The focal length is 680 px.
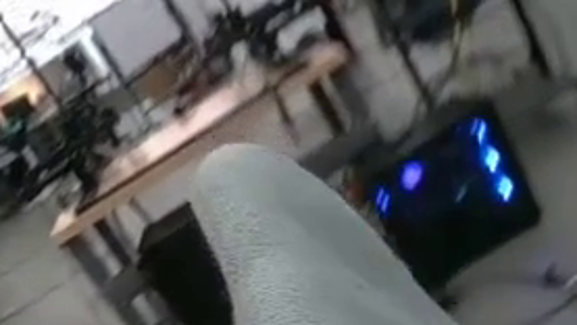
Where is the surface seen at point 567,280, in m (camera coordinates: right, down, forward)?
(0.801, 0.349, 2.067)

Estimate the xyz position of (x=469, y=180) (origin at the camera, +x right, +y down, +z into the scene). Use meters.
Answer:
(0.601, 0.069, 2.410)

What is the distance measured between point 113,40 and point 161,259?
2336 mm

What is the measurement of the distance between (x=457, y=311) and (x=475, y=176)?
48.5cm

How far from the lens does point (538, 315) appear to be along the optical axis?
1.995 metres

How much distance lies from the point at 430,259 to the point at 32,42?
118.80 inches

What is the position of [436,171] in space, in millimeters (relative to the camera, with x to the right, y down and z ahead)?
(487, 40, 2389)

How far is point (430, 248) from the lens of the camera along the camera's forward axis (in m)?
2.429

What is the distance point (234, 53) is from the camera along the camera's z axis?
269.6cm

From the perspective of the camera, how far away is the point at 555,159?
2.754 meters

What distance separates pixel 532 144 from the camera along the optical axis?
9.732ft

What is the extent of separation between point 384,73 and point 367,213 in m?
1.105

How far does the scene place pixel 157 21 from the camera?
4187mm

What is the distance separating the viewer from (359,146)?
8.379ft

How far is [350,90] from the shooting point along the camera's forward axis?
260.5 cm

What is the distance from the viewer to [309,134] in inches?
113.18

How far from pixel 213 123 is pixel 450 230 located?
92.2cm

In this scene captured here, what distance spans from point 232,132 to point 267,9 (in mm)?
693
